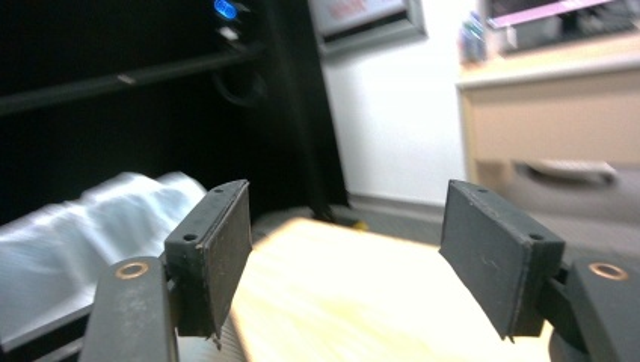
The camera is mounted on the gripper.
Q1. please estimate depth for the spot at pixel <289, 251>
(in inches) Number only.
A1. 26

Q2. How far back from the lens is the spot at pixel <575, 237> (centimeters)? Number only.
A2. 135

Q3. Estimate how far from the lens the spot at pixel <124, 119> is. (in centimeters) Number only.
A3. 125

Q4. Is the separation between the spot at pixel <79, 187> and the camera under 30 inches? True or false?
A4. False

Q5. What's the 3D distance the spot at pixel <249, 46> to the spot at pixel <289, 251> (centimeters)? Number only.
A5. 122

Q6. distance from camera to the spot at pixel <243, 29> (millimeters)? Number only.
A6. 1524

